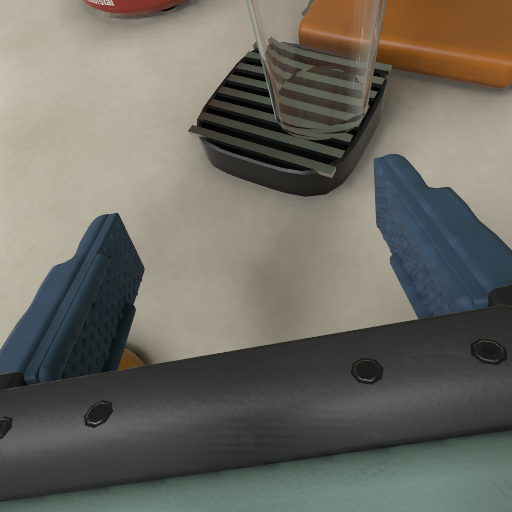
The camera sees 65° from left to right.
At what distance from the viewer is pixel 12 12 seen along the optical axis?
1.436 ft

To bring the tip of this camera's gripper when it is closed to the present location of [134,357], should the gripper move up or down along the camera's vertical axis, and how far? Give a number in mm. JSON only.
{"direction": "down", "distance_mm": 70}

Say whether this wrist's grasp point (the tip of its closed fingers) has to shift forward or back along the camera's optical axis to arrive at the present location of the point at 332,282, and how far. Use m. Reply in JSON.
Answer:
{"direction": "forward", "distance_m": 0.072}

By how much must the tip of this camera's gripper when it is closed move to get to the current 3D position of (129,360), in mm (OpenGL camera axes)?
(-64, -69, -55)

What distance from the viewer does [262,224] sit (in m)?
0.25

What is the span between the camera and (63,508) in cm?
5.3

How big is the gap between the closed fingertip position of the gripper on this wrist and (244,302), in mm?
86

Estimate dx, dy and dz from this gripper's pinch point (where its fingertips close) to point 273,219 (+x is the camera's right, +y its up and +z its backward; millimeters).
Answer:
(13, 8, -98)

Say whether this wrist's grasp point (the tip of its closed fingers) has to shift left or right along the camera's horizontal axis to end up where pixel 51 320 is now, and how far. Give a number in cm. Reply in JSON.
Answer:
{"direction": "left", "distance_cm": 5.1}

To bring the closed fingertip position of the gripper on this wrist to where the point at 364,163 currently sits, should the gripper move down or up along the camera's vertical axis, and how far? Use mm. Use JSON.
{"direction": "up", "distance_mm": 46}

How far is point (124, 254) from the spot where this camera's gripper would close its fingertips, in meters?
0.05

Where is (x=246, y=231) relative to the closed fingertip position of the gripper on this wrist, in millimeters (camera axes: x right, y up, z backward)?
(-4, 1, -98)

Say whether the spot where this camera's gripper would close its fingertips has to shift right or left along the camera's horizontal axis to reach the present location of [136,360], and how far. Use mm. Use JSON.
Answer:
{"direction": "left", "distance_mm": 62}

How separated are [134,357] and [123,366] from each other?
14 mm

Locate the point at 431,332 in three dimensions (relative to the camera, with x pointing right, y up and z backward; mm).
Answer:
(28, -12, -63)

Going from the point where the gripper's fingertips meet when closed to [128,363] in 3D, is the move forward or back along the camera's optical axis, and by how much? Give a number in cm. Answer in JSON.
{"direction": "forward", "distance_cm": 5.3}

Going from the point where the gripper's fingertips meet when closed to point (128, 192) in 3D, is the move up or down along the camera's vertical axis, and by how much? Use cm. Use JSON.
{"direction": "up", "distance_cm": 3.0}

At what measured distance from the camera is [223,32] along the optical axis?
1.160 feet
